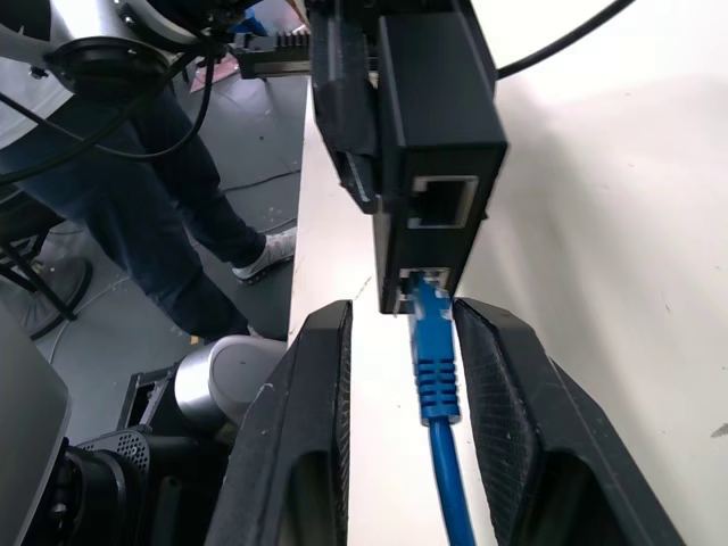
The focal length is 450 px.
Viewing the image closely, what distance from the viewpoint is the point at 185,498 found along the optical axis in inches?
12.45

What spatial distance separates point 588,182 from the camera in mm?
231

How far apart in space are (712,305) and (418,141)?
0.548ft

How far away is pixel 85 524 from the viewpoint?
0.842 ft

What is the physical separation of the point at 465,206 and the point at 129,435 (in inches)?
13.23

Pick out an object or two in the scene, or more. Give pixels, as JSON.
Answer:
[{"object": "blue Ethernet cable", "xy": [435, 364]}]

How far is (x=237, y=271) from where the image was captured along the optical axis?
1213 millimetres

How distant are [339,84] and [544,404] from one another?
0.263 feet

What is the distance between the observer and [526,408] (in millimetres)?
62

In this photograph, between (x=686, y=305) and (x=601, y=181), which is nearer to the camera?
(x=686, y=305)

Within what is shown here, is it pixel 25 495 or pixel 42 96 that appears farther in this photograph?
pixel 42 96

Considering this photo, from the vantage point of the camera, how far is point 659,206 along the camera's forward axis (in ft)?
0.690

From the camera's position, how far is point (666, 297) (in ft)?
0.613

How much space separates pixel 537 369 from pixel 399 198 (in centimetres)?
4.2

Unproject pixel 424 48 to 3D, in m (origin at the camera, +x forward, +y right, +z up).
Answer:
(0.097, 0.015, 0.049)

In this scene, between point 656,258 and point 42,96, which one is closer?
point 656,258

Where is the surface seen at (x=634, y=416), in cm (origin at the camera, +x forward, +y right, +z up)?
(16.8, 10.4, -5.4)

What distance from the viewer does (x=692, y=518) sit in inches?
5.76
